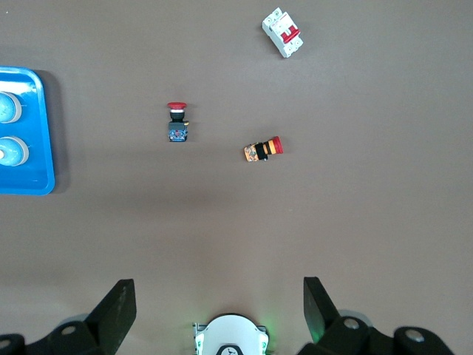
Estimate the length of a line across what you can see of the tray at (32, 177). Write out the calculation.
Real span ≈ 26.1 cm
Opposite edges: (27, 69), (27, 194)
Apparent span = 194 - 69 = 125 px
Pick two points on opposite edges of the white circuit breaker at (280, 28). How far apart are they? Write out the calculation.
Real span ≈ 7.8 cm
Opposite edges: (270, 14), (296, 49)
Apparent span = √((296 - 270)² + (49 - 14)²) = 44 px
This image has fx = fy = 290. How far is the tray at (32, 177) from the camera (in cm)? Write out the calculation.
Depth = focal length × real span / apparent span = 290 × 26.1 / 125 = 60.6 cm
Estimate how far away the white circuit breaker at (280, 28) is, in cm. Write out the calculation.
Depth = focal length × real span / apparent span = 290 × 7.8 / 44 = 51.4 cm
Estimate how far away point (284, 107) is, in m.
0.595
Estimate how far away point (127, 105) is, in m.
0.597
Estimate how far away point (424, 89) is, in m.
0.583
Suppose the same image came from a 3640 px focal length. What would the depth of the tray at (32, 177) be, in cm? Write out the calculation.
Depth = focal length × real span / apparent span = 3640 × 26.1 / 125 = 760.0 cm
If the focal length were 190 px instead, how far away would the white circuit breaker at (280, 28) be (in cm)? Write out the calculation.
Depth = focal length × real span / apparent span = 190 × 7.8 / 44 = 33.7 cm
